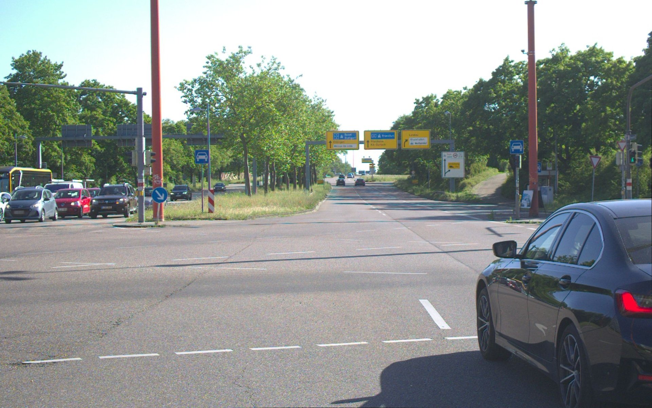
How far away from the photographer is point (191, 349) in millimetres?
11155

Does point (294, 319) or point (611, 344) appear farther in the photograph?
point (294, 319)

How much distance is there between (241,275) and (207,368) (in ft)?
31.4

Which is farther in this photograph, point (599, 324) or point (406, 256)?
point (406, 256)

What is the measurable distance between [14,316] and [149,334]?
2.43 meters

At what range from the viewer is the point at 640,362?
21.4 ft

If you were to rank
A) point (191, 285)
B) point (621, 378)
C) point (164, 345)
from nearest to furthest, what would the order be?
point (621, 378) → point (164, 345) → point (191, 285)

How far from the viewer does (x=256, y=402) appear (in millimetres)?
8425

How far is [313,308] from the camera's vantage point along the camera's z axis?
14576 millimetres

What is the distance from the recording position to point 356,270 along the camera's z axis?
20663mm

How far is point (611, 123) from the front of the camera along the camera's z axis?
73293mm

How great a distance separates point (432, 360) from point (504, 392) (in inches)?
64.6

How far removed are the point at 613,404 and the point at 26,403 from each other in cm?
419

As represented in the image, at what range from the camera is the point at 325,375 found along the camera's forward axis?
972 cm

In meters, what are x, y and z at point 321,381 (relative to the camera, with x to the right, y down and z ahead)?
(-0.02, 1.46, 9.39)

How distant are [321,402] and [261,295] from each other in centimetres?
766

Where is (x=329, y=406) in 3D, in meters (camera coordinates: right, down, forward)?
(0.04, 1.47, 8.34)

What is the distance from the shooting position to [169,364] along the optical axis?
10201 millimetres

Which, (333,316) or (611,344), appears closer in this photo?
(611,344)

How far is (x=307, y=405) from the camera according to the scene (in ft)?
27.6

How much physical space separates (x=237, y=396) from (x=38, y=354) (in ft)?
9.39

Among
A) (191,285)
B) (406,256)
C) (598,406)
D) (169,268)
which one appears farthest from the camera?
(406,256)

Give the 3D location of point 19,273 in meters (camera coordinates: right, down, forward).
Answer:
(-5.20, 1.24, 19.87)
